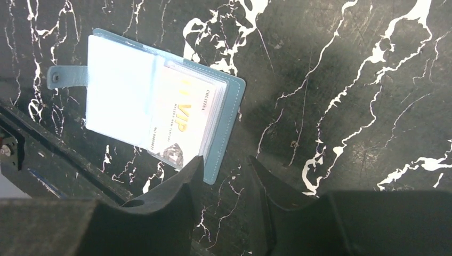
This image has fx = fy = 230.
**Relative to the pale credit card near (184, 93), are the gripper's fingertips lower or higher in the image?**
lower

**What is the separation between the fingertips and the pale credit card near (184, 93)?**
8.0 cm

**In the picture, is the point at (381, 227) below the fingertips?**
yes

